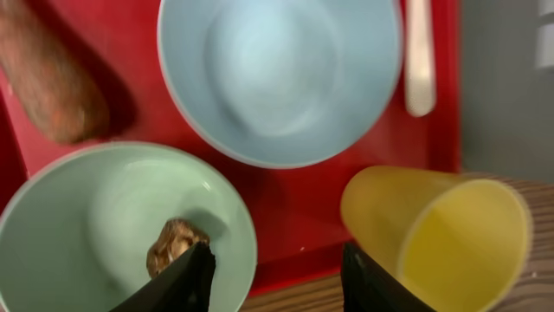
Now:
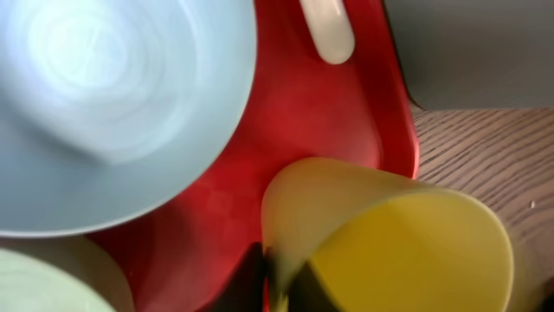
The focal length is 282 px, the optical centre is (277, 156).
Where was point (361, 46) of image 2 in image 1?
[437, 108]
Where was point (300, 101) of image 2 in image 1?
[385, 133]
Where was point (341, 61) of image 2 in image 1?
[422, 114]
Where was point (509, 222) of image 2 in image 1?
hidden
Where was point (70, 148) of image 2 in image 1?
[237, 115]
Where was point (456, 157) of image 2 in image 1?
hidden
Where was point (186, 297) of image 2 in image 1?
[262, 248]
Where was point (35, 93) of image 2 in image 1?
[233, 75]
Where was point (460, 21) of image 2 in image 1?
[514, 111]
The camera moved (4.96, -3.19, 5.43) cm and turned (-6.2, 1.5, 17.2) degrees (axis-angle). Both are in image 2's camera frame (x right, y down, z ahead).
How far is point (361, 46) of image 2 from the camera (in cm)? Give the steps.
Match in image 1: (437, 108)
Lens distortion: small
Without the rotation = (437, 108) rotated by (6.2, -1.5, -17.2) degrees = (406, 32)
Shift in x = 406 - 361 = 45 px
Pixels from centre = 406 - 277 = 129 px
Depth = (focal length * move right - pixels from centre * move ahead) / shift = (282 * 4.96 - 129 * 5.43) / 45 = (1398.72 - 700.47) / 45 = 698.25 / 45 = 15.5 cm
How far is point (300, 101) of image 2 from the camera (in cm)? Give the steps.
Match in image 1: (385, 133)
Lens distortion: small
Without the rotation = (385, 133) rotated by (6.2, -1.5, -17.2) degrees = (363, 72)
Shift in x = 363 - 300 = 63 px
Pixels from centre = 363 - 277 = 86 px
Depth = (focal length * move right - pixels from centre * move ahead) / shift = (282 * 4.96 - 86 * 5.43) / 63 = (1398.72 - 466.98) / 63 = 931.74 / 63 = 14.8 cm
